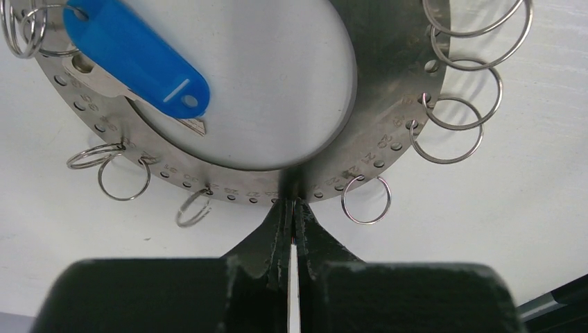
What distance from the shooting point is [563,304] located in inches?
8.62

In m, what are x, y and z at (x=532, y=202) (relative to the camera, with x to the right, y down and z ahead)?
(0.108, 0.015, 0.136)

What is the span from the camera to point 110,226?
0.651ft

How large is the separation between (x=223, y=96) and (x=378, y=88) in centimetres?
5.4

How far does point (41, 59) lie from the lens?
0.338 feet

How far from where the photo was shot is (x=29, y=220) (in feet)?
0.67

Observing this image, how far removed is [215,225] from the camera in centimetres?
18.2

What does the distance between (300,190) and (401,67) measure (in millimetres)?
71

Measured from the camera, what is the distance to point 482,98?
0.323 ft

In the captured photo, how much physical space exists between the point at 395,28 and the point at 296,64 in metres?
0.03

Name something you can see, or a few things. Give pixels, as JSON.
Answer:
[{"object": "keyring", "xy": [399, 69]}]

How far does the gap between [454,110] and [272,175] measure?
0.08 metres

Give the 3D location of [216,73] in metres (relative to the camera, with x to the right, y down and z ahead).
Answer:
(-0.028, -0.032, 0.102)

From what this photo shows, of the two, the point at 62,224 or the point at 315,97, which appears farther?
the point at 62,224

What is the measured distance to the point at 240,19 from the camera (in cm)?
8.7

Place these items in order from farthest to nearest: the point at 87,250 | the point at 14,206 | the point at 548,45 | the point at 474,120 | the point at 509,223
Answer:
the point at 87,250 > the point at 14,206 > the point at 509,223 > the point at 474,120 > the point at 548,45

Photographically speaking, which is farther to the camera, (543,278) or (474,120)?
(543,278)

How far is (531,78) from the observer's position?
91mm
